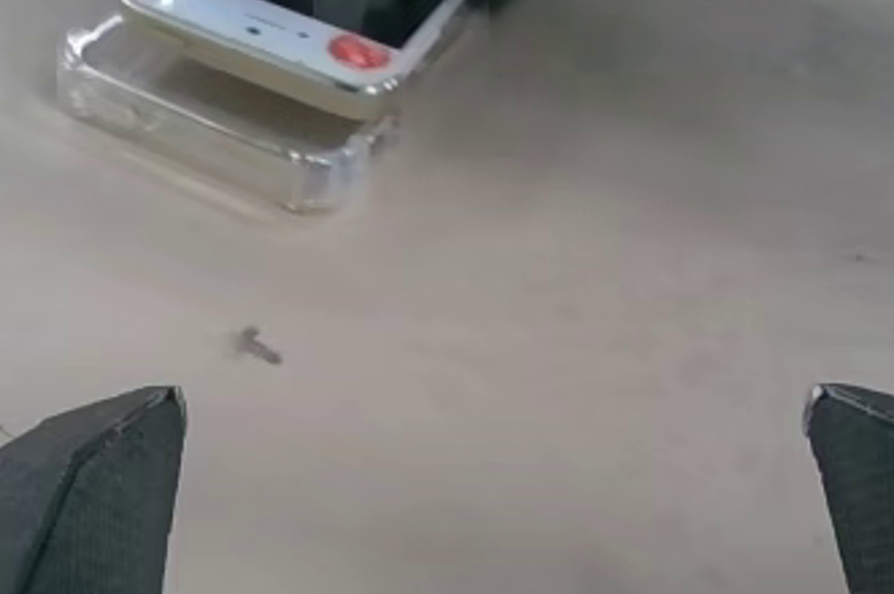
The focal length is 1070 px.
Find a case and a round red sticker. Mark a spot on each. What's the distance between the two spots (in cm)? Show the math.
Case: at (190, 117), depth ≈ 17.4 cm
Round red sticker: at (357, 52), depth ≈ 18.8 cm
Offset across the image ≈ 3.1 cm
Depth offset = 18.8 - 17.4 = 1.4 cm
Total distance = sqrt(offset across the image^2 + depth offset^2) = sqrt(3.1^2 + 1.4^2) = 3.4 cm
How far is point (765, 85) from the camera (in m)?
0.232
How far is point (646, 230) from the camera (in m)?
0.186
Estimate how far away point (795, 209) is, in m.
0.199
